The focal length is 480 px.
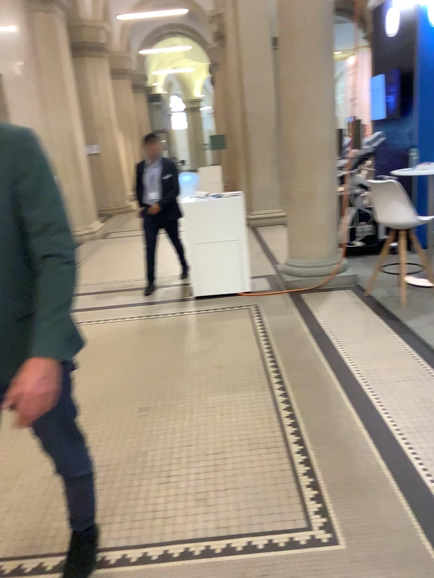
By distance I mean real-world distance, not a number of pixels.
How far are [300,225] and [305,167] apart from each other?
0.58m

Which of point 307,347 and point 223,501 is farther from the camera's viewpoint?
point 307,347

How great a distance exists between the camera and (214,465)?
2.31 metres

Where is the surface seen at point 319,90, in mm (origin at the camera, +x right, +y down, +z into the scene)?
(937, -1832, 4465)

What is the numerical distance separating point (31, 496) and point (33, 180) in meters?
1.60

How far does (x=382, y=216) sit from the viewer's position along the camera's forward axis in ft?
13.5

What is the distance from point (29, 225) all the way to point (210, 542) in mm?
1364

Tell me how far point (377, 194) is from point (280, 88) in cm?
139

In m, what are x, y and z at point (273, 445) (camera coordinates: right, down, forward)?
(0.28, 0.79, 2.42)

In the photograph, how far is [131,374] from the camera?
3.34 m

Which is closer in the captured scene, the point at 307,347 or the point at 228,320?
the point at 307,347

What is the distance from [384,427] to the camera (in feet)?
8.09

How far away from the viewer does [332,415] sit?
261 centimetres

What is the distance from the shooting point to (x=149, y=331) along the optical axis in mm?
4121

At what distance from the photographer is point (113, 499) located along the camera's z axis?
2150mm

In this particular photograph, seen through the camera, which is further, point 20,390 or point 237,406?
point 237,406

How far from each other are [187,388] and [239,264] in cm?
203

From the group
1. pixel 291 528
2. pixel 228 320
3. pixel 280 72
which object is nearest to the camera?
pixel 291 528

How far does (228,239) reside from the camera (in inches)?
187

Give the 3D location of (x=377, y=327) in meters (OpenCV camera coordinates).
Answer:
(1.25, 0.31, 3.76)

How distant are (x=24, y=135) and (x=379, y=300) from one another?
3632 mm

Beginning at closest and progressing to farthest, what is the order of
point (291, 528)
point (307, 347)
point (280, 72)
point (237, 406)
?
point (291, 528) < point (237, 406) < point (307, 347) < point (280, 72)

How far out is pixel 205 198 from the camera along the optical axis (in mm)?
4695
